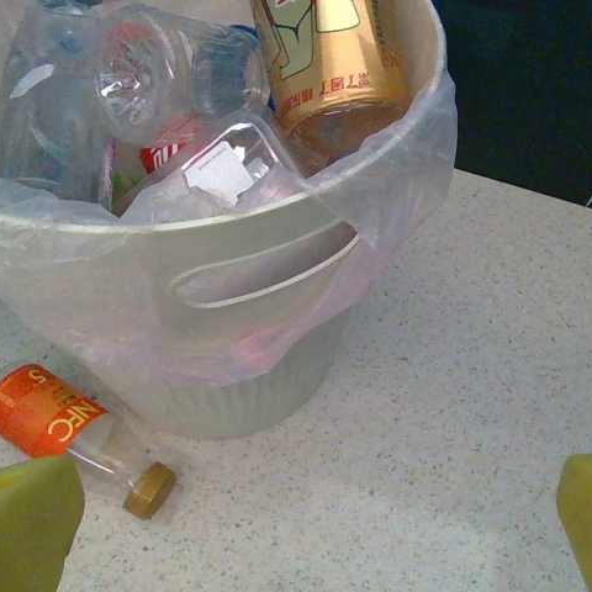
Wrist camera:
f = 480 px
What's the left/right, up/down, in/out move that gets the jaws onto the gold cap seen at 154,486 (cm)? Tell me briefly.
About 11.6 cm left, 20.2 cm down and 18.4 cm forward.
